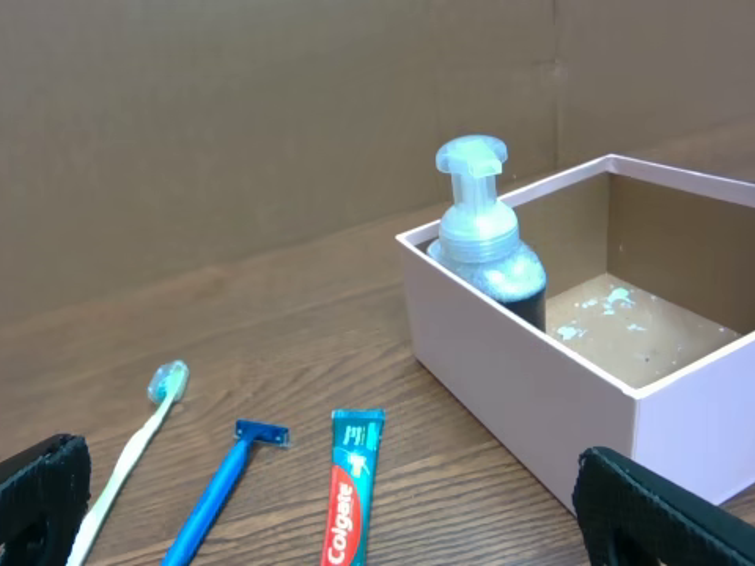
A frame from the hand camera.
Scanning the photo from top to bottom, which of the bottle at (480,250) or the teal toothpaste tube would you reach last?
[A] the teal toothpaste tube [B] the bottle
A
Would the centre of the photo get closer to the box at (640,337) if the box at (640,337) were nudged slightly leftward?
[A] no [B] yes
B
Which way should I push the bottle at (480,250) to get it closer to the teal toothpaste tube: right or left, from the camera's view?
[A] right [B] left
B
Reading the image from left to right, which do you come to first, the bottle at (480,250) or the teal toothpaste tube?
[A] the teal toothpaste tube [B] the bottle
A
